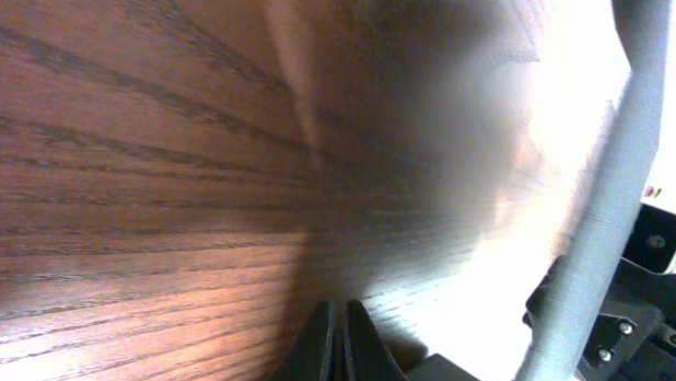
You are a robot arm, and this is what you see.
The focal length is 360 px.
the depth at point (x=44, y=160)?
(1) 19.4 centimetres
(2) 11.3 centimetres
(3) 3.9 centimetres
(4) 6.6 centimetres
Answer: 4
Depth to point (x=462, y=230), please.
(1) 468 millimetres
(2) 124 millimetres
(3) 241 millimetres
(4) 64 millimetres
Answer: 3
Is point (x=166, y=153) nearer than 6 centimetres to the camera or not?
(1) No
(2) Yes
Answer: 1
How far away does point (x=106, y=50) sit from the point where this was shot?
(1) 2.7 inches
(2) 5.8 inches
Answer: 1
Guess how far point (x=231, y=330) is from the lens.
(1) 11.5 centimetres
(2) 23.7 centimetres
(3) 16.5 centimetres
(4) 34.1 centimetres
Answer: 1
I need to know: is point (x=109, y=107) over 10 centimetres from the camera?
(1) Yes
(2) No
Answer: 2
